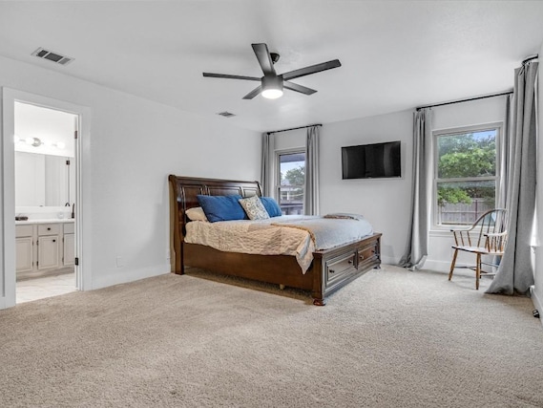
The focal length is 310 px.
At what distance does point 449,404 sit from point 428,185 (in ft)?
12.1

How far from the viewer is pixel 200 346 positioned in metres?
2.17

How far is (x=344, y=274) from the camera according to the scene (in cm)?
367

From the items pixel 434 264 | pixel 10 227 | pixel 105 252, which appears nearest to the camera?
pixel 10 227

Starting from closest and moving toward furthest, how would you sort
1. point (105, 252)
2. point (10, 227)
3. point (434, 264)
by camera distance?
point (10, 227)
point (105, 252)
point (434, 264)

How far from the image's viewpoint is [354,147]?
17.7ft

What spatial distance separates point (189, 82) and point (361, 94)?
89.4 inches

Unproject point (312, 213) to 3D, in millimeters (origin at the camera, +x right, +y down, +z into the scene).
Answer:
(762, 179, 5780)

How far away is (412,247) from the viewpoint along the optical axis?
4.76 m

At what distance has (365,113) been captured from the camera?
16.9ft

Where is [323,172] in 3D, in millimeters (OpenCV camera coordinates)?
(993, -600, 5888)

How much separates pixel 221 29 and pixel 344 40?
1.09 meters

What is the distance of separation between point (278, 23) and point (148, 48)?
4.14ft

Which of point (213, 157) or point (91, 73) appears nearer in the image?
point (91, 73)

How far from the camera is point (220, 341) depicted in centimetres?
225

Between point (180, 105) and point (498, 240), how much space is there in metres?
4.65

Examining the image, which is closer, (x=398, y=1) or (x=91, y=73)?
(x=398, y=1)

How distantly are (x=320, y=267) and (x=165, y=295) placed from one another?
1.73 meters

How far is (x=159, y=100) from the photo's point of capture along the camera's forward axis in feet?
14.2

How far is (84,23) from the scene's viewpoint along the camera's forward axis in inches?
94.3

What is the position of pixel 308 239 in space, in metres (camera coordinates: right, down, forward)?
(0.38, 0.36, 3.15)

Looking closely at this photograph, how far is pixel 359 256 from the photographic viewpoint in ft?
13.4
